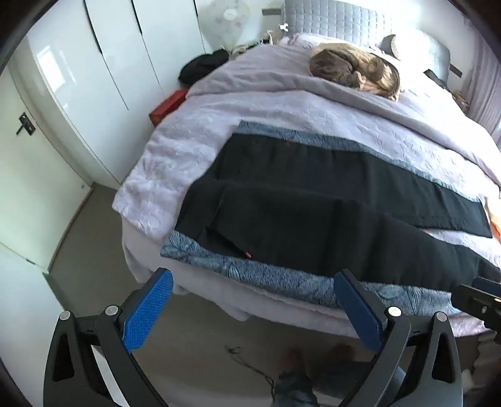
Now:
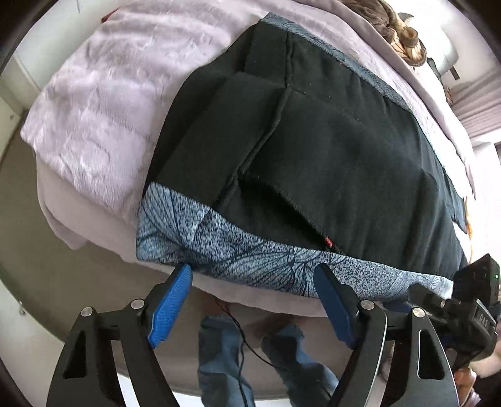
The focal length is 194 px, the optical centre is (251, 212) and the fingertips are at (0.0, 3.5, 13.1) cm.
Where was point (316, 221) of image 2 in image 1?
[240, 245]
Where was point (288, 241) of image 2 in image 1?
[225, 253]
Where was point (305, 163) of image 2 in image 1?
[235, 218]
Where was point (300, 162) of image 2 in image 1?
[232, 218]
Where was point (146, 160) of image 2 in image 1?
[174, 224]
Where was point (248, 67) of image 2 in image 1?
[220, 173]
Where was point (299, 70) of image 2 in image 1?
[248, 165]
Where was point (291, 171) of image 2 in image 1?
[227, 223]
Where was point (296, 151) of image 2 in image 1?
[229, 214]
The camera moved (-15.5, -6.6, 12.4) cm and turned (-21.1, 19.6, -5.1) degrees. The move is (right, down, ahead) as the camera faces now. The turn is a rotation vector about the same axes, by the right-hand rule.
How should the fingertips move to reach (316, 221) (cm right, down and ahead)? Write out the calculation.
Match in image 1: (240, 245)
Lens distortion: small
Corrected for the turn = (240, 245) rotated by (21.1, -19.6, 5.1) degrees = (168, 167)
Shift in x = 168 - 316 = -148 px
Pixels from centre = 168 - 251 = -83 px
Depth = (focal length * move right - pixels from centre * move ahead) / shift = (194 * (-15.5) - (-83) * 12.4) / (-148) = (-3007 - (-1029.2)) / (-148) = -1977.8 / (-148) = 13.4 cm
Right of the camera ~ 4.7 cm
Down from the camera ~ 0.6 cm
Offset = (right, down, depth) - fingertips = (4.7, 0.6, 13.4) - (0.0, 3.5, 13.1) = (4.7, -2.9, 0.3) cm
Between the fingers? no
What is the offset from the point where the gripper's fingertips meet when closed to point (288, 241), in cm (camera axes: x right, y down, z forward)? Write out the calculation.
Match in image 1: (225, 253)
Lens distortion: small
Corrected for the turn = (225, 253) rotated by (21.1, -19.6, 5.1) degrees = (150, 175)
Shift in x = 150 - 288 = -138 px
Pixels from centre = 150 - 251 = -101 px
Depth = (focal length * move right - pixels from centre * move ahead) / shift = (194 * (-15.5) - (-101) * 12.4) / (-138) = (-3007 - (-1252.4)) / (-138) = -1754.6 / (-138) = 12.7 cm
Right of the camera = (x - centre x) * depth / focal length = (288 - 251) * 12.7 / 194 = 2.4 cm
Down from the camera = (y - centre y) * depth / focal length = (241 - 212) * 12.7 / 194 = 1.9 cm
Offset = (right, down, depth) - fingertips = (2.4, 1.9, 12.7) - (0.0, 3.5, 13.1) = (2.4, -1.6, -0.4) cm
Between the fingers? maybe
